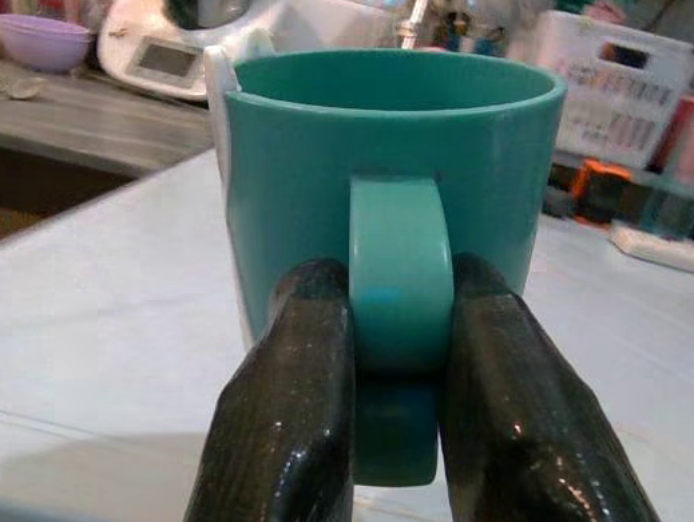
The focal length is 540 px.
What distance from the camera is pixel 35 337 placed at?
24.5 cm

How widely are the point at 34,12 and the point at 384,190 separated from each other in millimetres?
1246

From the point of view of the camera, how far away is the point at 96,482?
177mm

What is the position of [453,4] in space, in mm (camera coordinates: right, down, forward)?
(190, -454, 956)

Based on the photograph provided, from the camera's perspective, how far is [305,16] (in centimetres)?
109.8

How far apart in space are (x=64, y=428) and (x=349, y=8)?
3.541ft

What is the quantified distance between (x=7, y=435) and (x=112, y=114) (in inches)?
28.52

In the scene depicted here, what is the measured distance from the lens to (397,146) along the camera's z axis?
0.093m

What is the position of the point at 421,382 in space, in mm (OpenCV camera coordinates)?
(11, 18, 82)

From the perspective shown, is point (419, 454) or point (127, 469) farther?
point (127, 469)

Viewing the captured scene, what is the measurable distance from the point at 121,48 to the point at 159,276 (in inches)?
31.17

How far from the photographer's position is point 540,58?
2.553 feet

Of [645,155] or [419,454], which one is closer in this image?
[419,454]

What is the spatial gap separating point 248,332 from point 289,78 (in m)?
0.076

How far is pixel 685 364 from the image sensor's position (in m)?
0.393

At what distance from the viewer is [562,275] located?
564 mm

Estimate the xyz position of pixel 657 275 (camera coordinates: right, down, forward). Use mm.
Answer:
(383, 17, 660)

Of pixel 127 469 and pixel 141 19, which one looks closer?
pixel 127 469

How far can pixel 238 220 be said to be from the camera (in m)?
0.123

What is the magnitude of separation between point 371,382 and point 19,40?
108.6 centimetres

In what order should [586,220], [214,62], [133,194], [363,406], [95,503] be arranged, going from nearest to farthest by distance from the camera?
[363,406] < [214,62] < [95,503] < [133,194] < [586,220]

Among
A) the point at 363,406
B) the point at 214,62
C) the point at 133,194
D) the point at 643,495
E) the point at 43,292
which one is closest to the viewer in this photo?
the point at 643,495

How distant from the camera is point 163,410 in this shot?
21.8 centimetres
